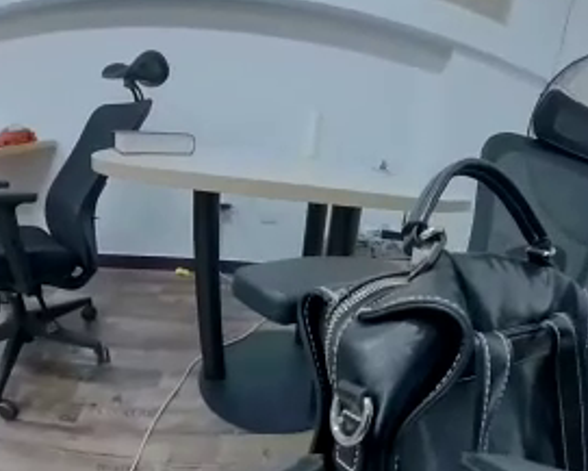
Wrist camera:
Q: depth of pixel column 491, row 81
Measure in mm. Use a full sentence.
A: The range from the camera to pixel column 491, row 81 is 1529 mm.
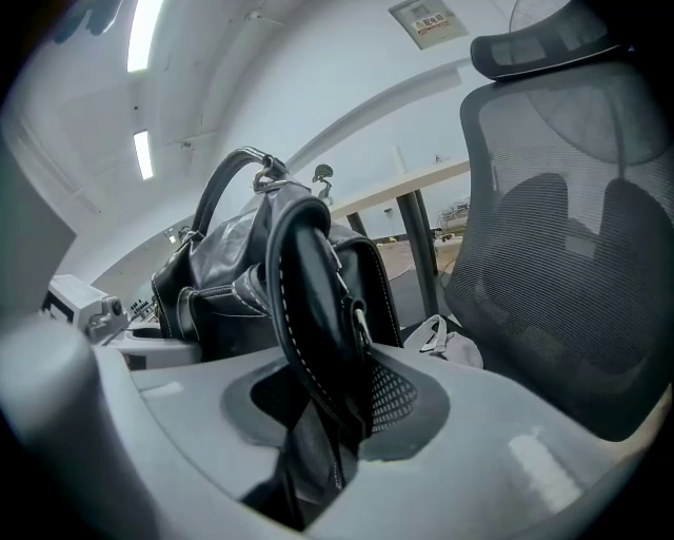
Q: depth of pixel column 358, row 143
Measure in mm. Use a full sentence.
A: The range from the camera to pixel column 358, row 143 is 1371 mm.
